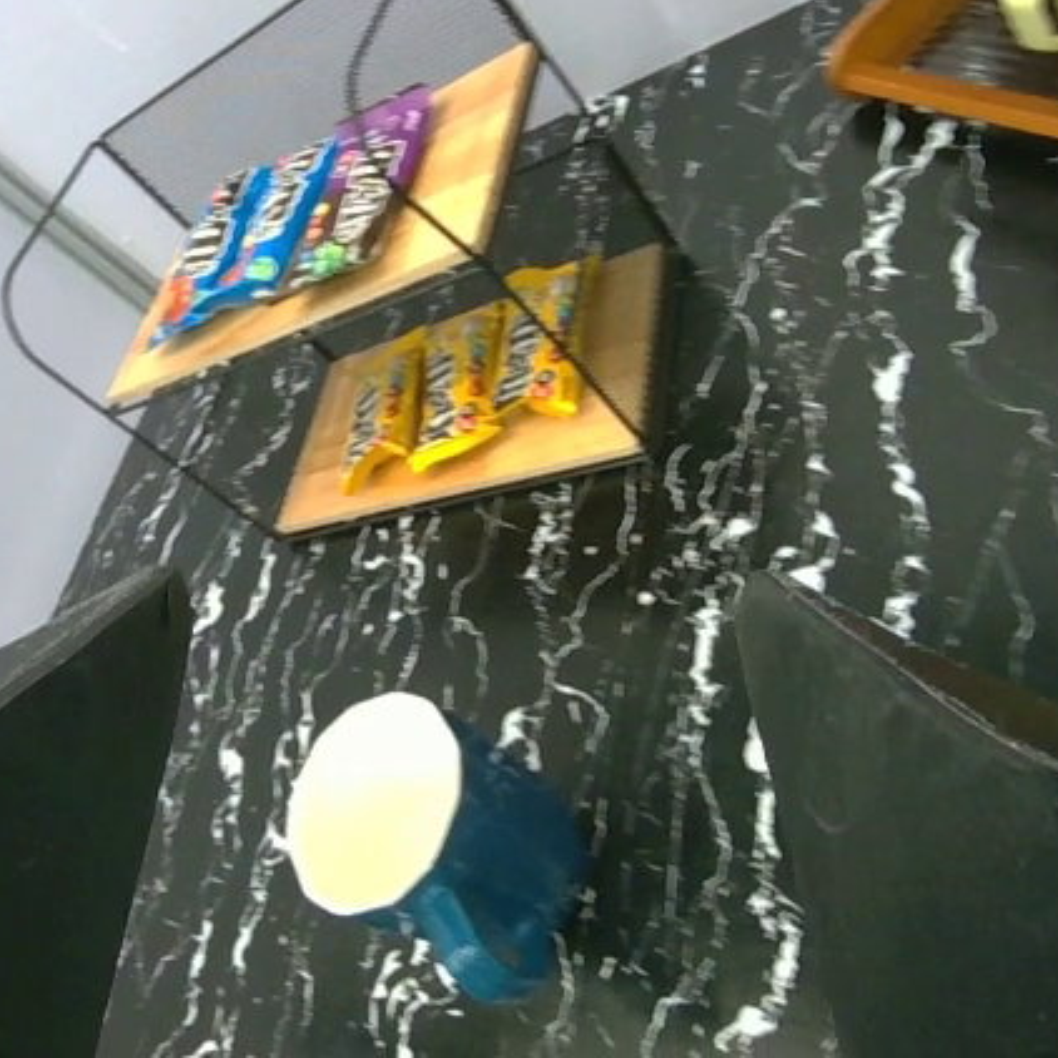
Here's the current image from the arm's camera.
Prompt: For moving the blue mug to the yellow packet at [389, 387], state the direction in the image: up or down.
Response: Up.

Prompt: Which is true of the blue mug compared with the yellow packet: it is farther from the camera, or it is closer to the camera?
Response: Closer.

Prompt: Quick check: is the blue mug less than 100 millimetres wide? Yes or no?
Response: Yes.

